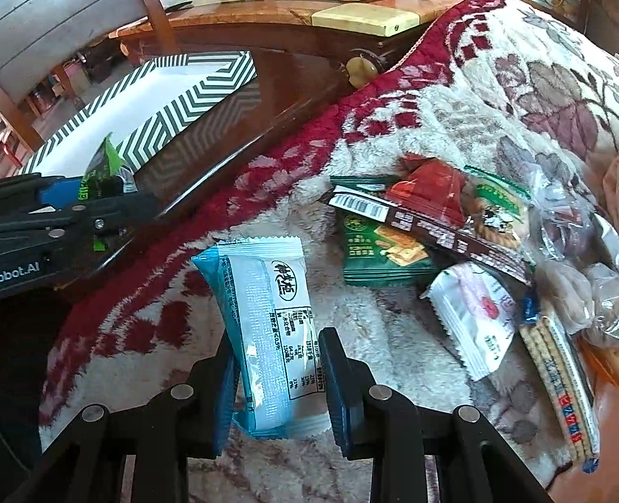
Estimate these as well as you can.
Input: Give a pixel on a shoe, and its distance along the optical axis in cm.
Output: no shoe visible
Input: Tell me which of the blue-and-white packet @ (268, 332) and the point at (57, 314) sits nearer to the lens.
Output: the blue-and-white packet @ (268, 332)
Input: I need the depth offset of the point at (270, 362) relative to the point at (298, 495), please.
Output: around -2.6 centimeters
